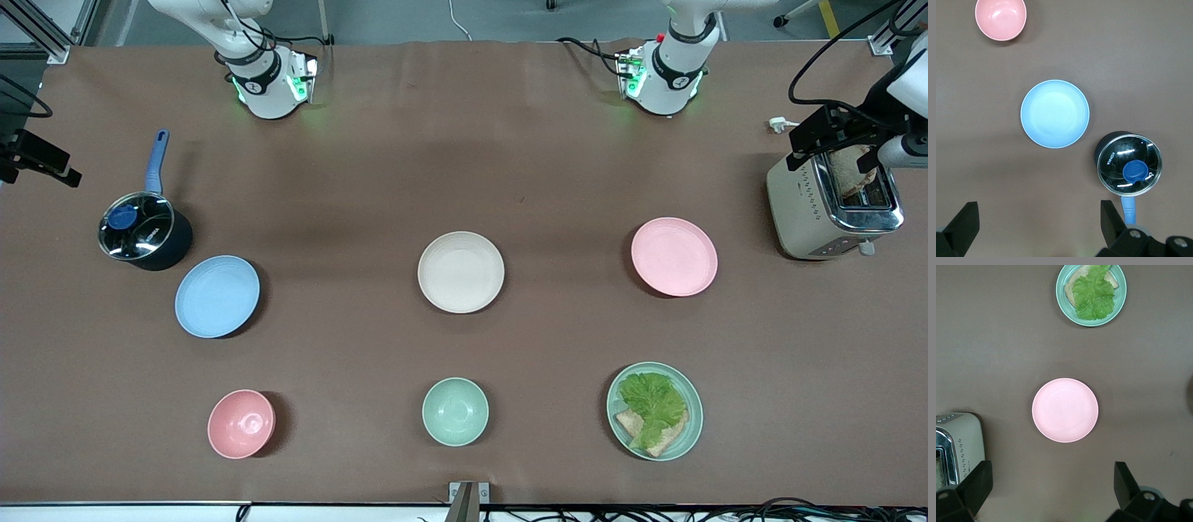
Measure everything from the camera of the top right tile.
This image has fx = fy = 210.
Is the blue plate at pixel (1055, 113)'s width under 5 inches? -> Nope
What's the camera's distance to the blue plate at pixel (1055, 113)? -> 24.6 inches
